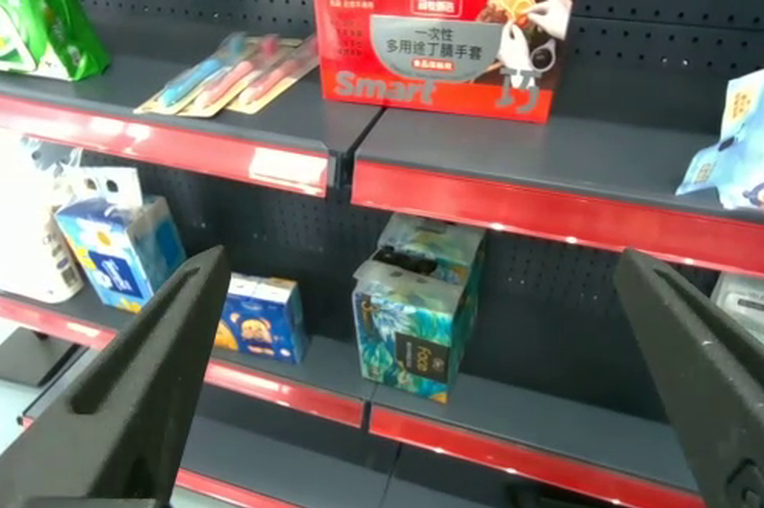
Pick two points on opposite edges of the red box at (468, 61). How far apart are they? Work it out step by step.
True size ≈ 22.9 cm
Opposite edges: (321, 61), (561, 61)
Size in pixels = 561 − 321 = 240 px
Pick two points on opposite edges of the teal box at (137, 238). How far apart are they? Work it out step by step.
True size ≈ 14.9 cm
Opposite edges: (84, 268), (172, 220)
Size in pixels = √((172 − 84)² + (268 − 220)²) = 100 px
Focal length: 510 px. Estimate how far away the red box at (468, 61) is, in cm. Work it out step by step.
Distance from the camera = focal length × true size ÷ size in pixels = 510 × 22.9 ÷ 240 = 48.7 cm
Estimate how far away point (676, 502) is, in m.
0.644
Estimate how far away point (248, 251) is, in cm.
89.7
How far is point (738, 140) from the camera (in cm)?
36.9
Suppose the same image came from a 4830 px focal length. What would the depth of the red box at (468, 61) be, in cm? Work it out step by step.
Distance from the camera = focal length × true size ÷ size in pixels = 4830 × 22.9 ÷ 240 = 460.9 cm
